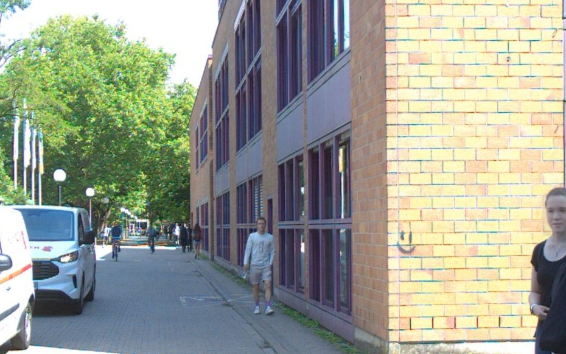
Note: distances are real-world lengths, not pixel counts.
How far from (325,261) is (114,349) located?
3904 millimetres

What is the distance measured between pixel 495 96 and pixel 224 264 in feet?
89.0

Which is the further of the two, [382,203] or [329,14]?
[329,14]

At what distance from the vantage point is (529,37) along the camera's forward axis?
11139 millimetres

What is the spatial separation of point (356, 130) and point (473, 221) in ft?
7.41

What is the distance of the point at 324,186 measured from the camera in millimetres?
15974

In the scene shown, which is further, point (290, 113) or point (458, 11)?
point (290, 113)

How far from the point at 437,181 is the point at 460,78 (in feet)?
3.64

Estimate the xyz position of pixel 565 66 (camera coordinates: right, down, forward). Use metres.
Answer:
(3.11, -1.15, 11.14)

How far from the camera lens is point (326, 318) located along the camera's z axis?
14.9m

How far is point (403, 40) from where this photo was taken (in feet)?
35.8

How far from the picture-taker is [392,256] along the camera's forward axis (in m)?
10.8

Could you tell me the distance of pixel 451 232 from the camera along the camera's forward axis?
10.9 metres

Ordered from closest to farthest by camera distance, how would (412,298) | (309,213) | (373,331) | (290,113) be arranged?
(412,298), (373,331), (309,213), (290,113)

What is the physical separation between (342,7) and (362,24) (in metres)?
2.65

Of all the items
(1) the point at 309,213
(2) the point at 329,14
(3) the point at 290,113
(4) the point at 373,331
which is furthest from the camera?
(3) the point at 290,113

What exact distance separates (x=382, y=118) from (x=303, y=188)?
8.22 m

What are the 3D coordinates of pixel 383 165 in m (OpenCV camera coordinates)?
(1.12, -0.12, 11.11)

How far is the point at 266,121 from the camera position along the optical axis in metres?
22.7

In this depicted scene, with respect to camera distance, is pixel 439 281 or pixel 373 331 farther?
pixel 373 331

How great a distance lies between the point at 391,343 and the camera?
10816mm

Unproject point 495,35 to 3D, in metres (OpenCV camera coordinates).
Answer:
(2.33, -1.48, 11.05)

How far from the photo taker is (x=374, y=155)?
11575mm
